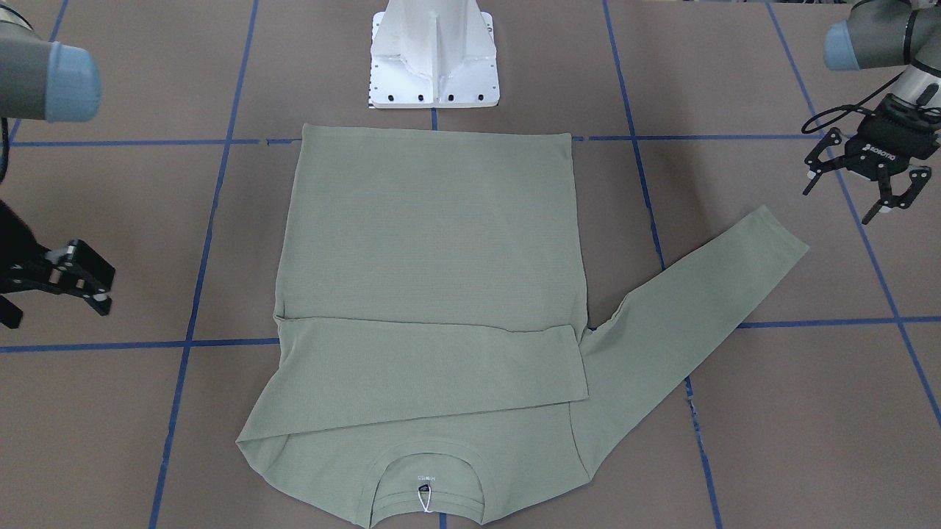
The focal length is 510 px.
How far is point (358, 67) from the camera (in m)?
1.069
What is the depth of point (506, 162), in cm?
97.9
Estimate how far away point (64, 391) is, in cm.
77.3
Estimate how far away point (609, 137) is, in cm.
102.0
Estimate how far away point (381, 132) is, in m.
0.996
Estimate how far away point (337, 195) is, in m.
0.931
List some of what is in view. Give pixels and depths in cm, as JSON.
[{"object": "green long-sleeve shirt", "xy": [441, 364], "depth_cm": 80.8}]
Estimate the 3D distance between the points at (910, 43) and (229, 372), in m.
1.106
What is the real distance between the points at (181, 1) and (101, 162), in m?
0.437
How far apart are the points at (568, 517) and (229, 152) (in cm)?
86.6
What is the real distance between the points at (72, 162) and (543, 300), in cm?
90.0
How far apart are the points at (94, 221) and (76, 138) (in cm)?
20.2
